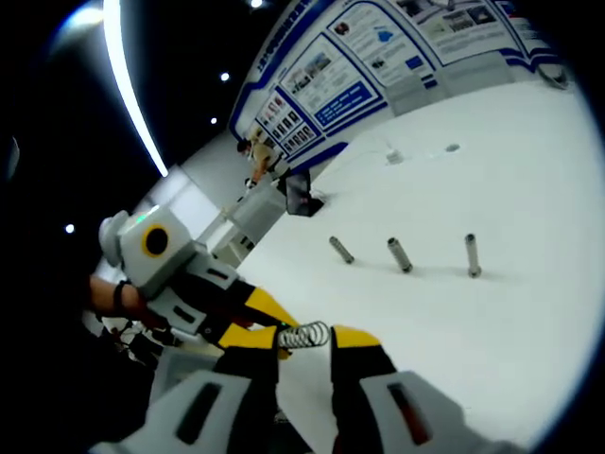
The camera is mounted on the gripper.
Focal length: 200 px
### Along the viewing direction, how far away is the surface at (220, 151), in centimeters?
About 420.7 cm.

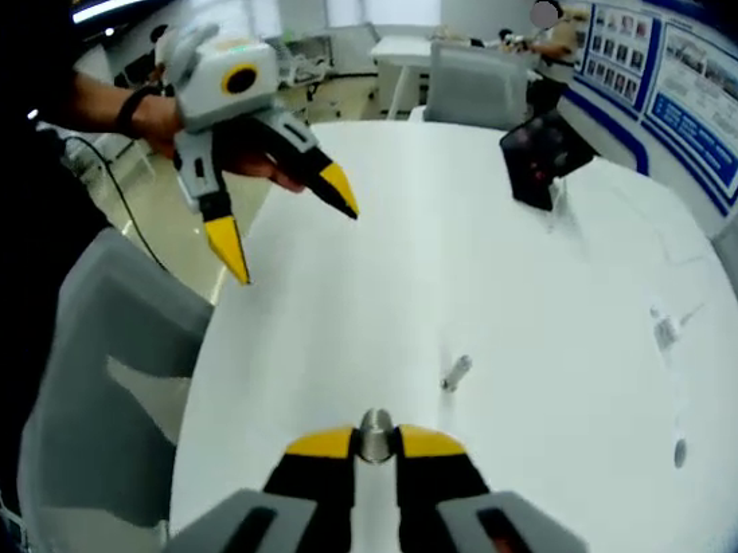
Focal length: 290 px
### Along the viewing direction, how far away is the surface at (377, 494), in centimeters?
About 17.6 cm.

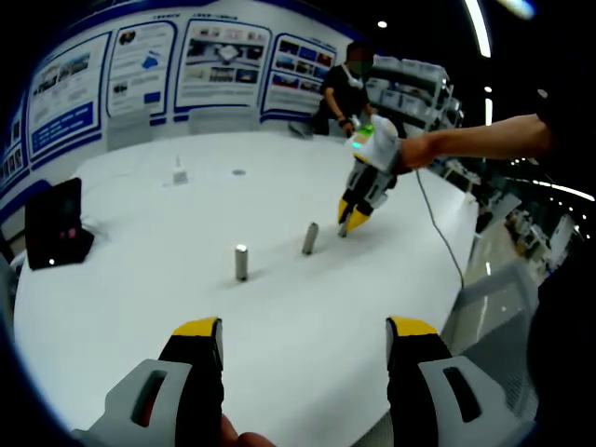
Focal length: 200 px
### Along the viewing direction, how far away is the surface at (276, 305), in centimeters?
About 23.5 cm.

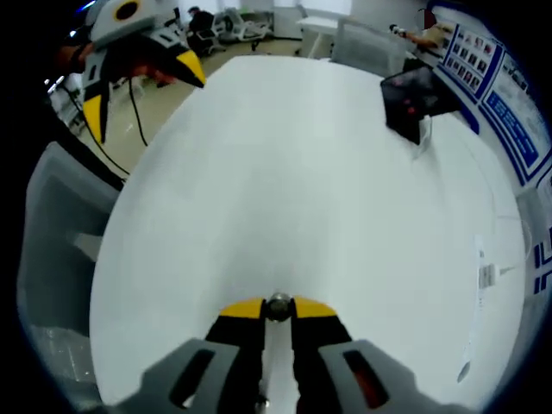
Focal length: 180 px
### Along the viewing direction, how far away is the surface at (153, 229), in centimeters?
About 17.0 cm.

